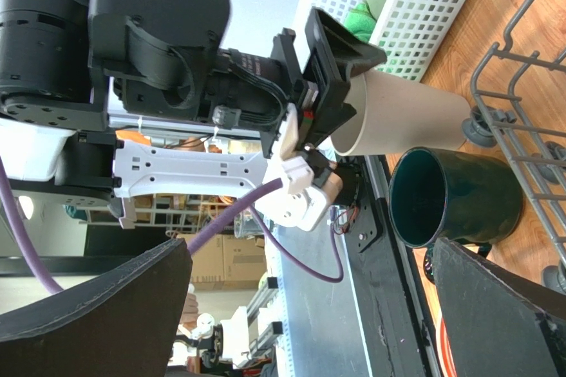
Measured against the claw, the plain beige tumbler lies right.
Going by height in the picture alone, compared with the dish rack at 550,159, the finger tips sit lower.
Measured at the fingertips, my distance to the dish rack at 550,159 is 19.5 cm.
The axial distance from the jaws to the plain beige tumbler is 22.3 cm.
